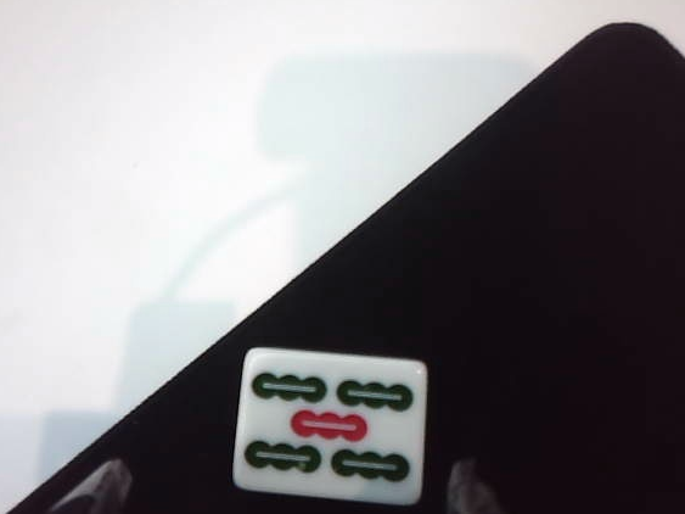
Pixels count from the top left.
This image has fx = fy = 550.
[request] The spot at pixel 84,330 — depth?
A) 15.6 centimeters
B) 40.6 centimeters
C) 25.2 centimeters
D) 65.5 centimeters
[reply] A
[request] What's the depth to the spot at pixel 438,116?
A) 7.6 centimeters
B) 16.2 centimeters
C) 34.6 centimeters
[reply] B
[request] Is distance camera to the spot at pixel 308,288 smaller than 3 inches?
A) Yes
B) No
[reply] B
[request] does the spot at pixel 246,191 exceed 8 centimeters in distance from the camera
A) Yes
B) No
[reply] A
